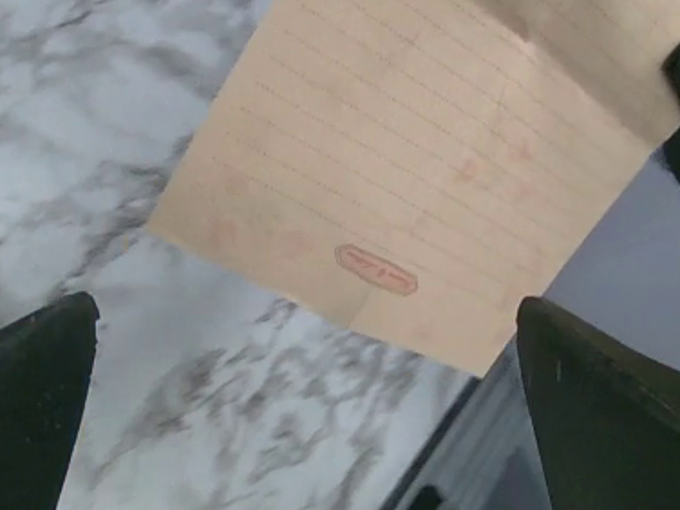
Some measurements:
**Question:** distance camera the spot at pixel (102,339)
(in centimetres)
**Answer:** Approximately 47.2 cm.

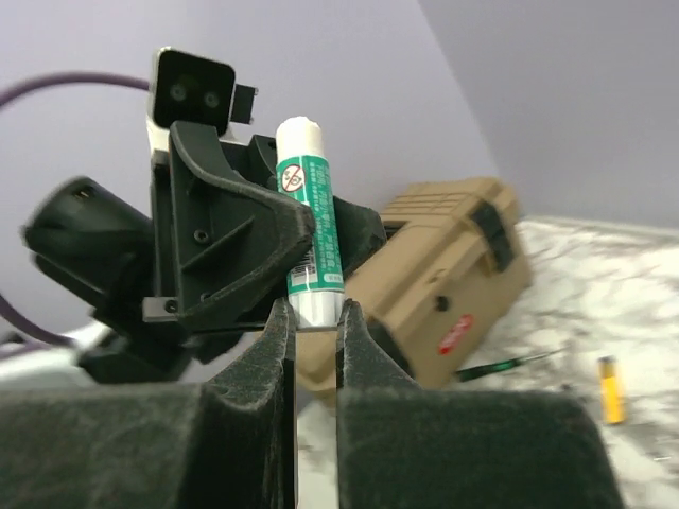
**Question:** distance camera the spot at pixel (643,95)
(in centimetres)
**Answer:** Approximately 57.4 cm.

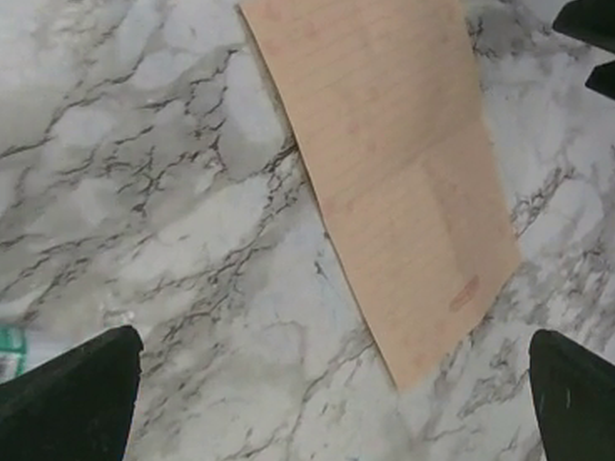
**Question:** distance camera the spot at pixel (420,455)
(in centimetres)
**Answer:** Approximately 36.9 cm.

